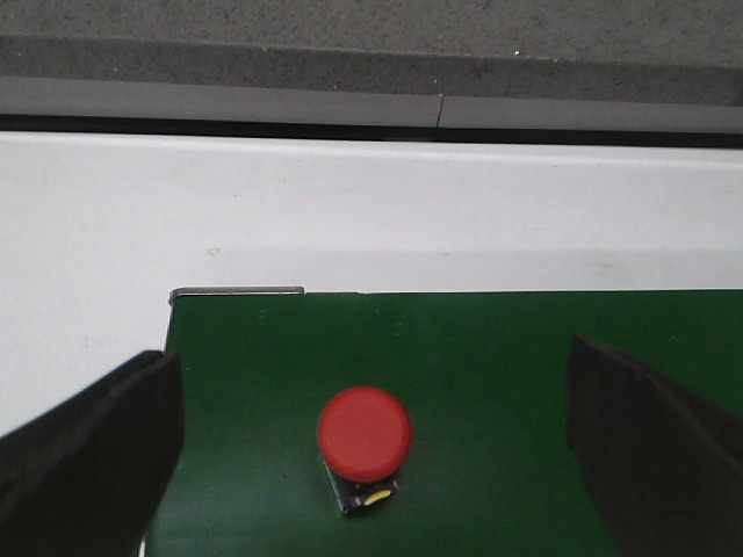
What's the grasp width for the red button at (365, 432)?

about 40 millimeters

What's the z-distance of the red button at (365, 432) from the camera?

about 244 millimeters

